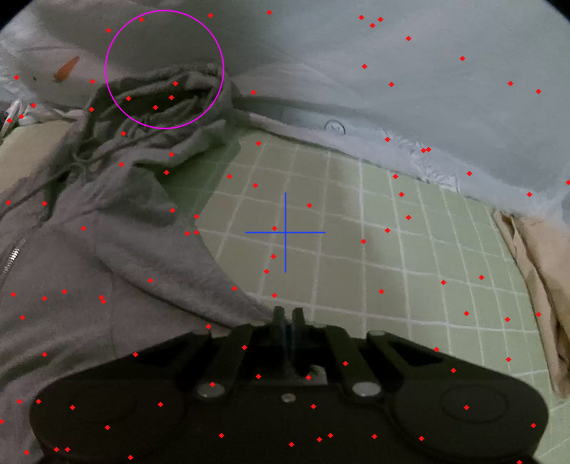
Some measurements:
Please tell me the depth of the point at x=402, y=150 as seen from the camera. 0.304 m.
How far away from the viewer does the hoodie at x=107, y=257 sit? 0.154 m.
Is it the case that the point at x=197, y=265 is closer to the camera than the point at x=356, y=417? No.
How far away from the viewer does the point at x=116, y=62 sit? 0.251 m.
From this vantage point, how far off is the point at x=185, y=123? 0.255 m.
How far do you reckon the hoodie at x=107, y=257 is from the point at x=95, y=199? 0.048 m.
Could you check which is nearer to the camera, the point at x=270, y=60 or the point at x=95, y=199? The point at x=95, y=199.
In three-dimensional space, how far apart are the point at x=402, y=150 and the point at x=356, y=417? 0.329 m.
